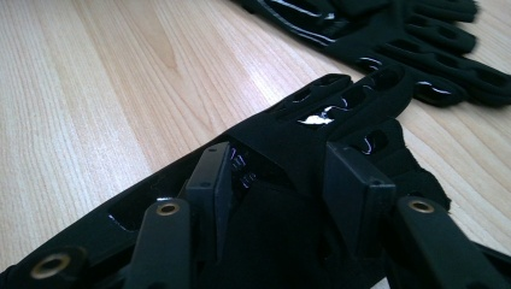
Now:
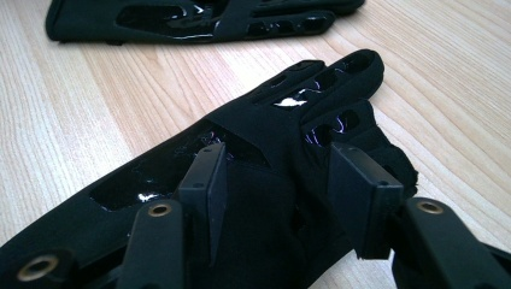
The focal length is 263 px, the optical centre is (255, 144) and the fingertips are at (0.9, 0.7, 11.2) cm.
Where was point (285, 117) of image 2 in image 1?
[310, 136]
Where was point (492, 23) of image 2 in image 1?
out of view
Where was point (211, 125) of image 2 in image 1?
[232, 141]
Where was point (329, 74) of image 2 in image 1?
[357, 90]
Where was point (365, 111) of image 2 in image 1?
[394, 131]
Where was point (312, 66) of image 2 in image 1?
[338, 81]
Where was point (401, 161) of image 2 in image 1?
[433, 188]
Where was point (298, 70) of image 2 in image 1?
[323, 85]
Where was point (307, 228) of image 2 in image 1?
[334, 257]
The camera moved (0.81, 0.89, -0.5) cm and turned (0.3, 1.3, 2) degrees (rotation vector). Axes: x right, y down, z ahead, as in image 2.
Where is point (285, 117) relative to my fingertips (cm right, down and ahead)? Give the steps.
In image 1: (310, 136)
Lens distortion: small
With the camera's turn undone = (310, 136) rotated by (-0.3, -1.3, -2) degrees = (304, 136)
Disparity in x = 304 - 285 = 19 px
Pixels from centre = 304 - 255 = 49 px
Depth = (focal length * move right - pixels from centre * move ahead) / disparity = (263 * 0.81 - 49 * (-0.5)) / 19 = (213.03 - (-24.5)) / 19 = 237.53 / 19 = 12.5 cm
Right of the camera = (x - centre x) * depth / focal length = (285 - 255) * 12.5 / 263 = 1.4 cm
Down from the camera = (y - centre y) * depth / focal length = (117 - 144) * 12.5 / 263 = -1.3 cm
From the fingertips = (right, down, depth) - fingertips = (1.4, -1.3, 12.5) - (0.9, 0.7, 11.2) = (0.5, -2.0, 1.3) cm
Would the fingertips close on that exact spot? no
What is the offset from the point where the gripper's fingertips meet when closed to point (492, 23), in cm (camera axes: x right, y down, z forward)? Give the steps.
In image 1: out of view, so can't triangulate
Depth by eye ~ 19.6 cm
Right of the camera ~ 17.8 cm
Down from the camera ~ -9.1 cm
From the fingertips = (right, down, depth) - fingertips = (17.8, -9.1, 19.6) - (0.9, 0.7, 11.2) = (16.9, -9.8, 8.4) cm
Would the fingertips close on that exact spot? no
